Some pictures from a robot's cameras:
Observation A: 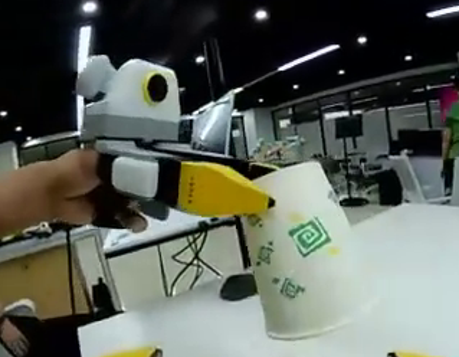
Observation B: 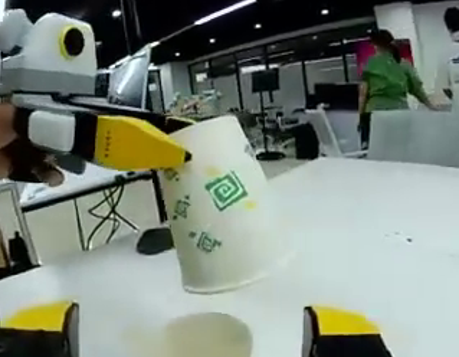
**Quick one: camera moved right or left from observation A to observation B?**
right

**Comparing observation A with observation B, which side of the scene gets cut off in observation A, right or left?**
right

